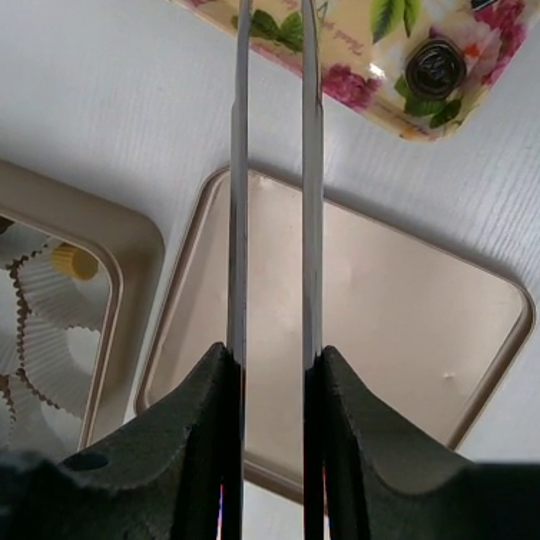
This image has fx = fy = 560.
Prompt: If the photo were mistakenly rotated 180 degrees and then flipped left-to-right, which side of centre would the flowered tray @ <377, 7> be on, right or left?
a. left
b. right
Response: b

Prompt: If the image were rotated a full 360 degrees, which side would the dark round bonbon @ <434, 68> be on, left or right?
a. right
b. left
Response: a

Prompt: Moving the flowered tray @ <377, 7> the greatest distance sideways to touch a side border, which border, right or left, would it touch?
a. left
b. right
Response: a

